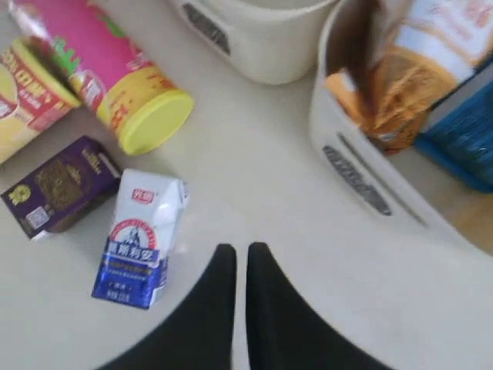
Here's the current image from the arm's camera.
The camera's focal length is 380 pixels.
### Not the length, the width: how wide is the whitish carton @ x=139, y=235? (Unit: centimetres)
4.8 centimetres

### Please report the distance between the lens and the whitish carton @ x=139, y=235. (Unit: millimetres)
282 millimetres

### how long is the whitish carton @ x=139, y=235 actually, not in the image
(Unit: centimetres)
9.7 centimetres

